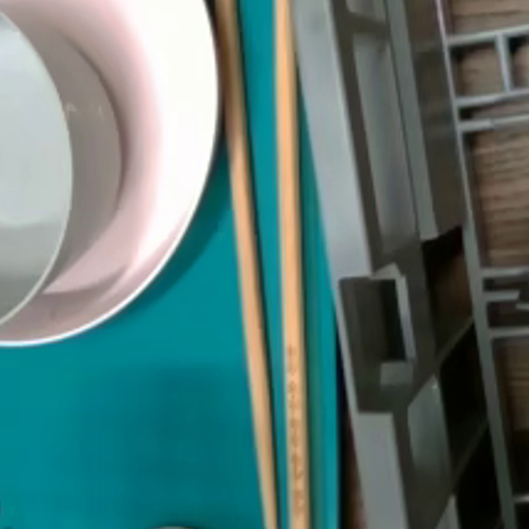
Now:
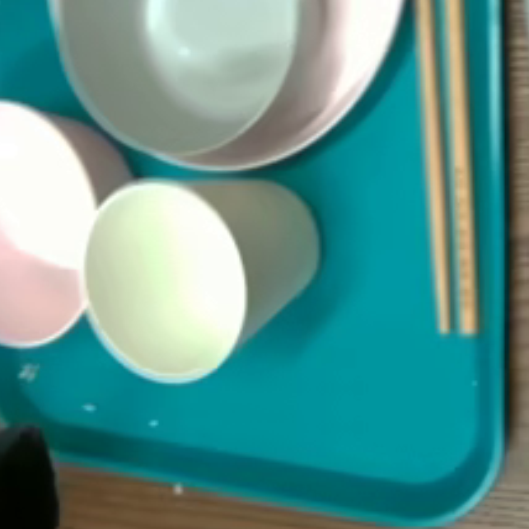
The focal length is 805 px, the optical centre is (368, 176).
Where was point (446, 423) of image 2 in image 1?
out of view
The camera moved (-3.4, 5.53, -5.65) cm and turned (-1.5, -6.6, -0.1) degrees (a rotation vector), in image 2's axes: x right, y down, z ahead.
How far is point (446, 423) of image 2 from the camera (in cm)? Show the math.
Same point in image 1: out of view, so can't triangulate
Depth by eye ≈ 35.6 cm
